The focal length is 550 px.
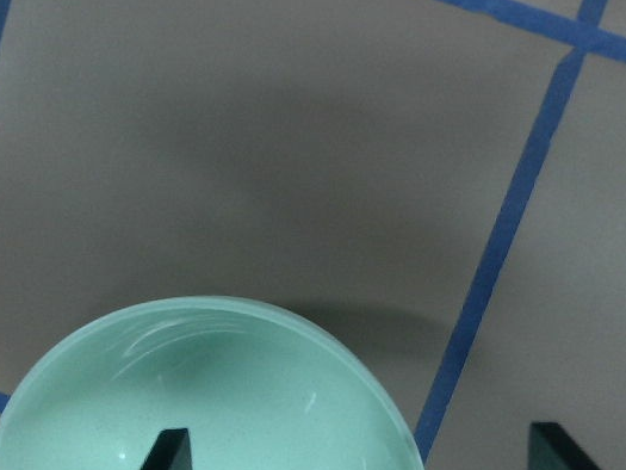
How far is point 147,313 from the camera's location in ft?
0.583

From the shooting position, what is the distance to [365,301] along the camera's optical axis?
24.0 centimetres

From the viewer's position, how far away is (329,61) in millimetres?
230

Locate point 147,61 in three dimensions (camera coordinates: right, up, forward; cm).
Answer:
(-7.0, 7.3, 23.4)

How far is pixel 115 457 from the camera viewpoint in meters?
0.234

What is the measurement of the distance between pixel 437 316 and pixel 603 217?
8.1 cm

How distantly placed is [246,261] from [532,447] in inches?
5.43

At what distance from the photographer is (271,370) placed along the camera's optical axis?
238 millimetres

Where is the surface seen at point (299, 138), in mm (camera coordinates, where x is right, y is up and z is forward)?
(-6, 41, 234)

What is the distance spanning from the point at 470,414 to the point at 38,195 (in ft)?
0.700

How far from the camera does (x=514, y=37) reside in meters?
0.225

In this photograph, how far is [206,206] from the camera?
240mm

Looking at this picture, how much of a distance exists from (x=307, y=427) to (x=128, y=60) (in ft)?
0.574

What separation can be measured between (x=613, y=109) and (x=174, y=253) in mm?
194

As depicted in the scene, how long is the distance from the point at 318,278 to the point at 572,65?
136mm

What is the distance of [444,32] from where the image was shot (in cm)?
22.6

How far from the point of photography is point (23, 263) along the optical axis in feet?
0.810

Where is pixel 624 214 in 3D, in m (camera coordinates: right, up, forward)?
(0.130, 0.009, 0.230)
